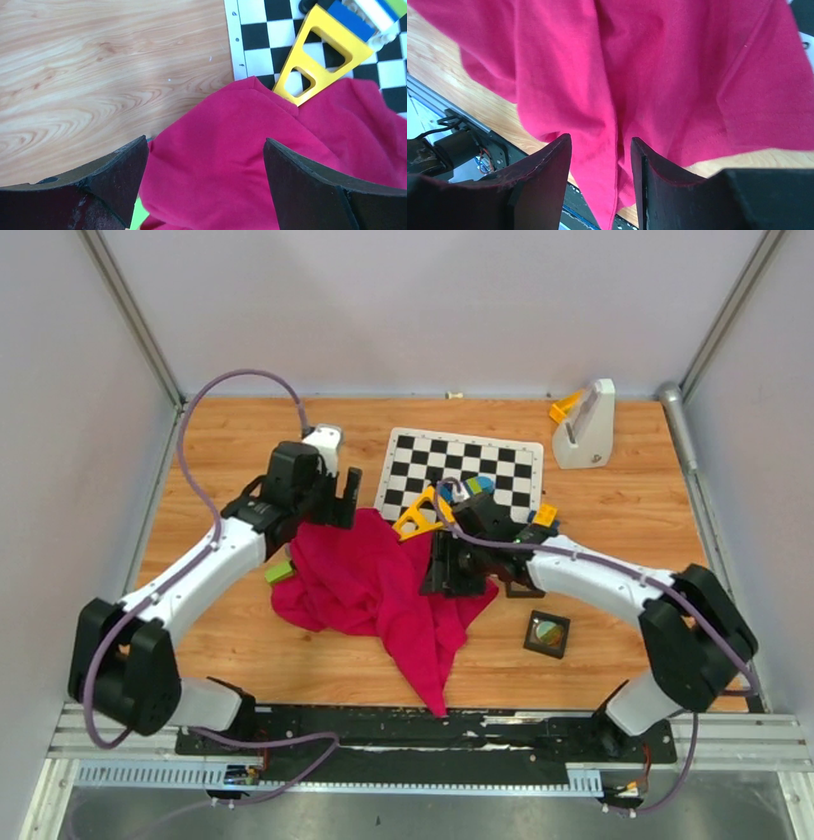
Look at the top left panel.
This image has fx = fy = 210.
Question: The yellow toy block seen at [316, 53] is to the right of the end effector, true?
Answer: Yes.

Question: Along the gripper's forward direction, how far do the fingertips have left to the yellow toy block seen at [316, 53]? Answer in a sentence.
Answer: Counting only the direction the gripper points, the yellow toy block seen at [316, 53] is ahead of the jaw tips by 16.9 cm.

